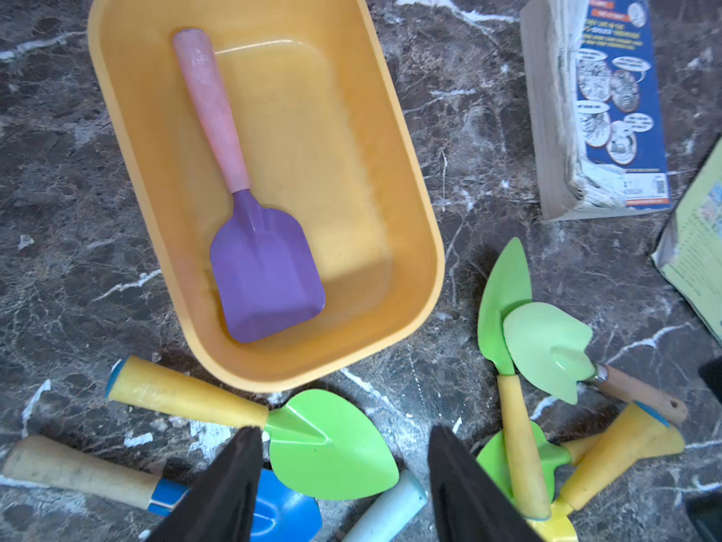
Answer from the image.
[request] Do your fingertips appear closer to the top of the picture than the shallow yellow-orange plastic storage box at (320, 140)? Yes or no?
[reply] No
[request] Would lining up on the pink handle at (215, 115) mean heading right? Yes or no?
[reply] No
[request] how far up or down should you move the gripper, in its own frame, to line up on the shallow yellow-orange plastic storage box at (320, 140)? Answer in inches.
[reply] 2.5 inches up
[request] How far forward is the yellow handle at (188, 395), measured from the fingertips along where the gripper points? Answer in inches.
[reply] Roughly 3.1 inches
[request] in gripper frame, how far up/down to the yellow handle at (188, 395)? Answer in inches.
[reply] 2.7 inches down
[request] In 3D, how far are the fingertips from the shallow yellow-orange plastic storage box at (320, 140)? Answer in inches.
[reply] Roughly 8.4 inches
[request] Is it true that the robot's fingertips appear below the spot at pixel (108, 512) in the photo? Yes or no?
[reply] No
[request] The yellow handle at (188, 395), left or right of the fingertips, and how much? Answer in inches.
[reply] 4.0 inches to the left
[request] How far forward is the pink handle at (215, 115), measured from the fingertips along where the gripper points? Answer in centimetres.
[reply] Roughly 17.1 centimetres
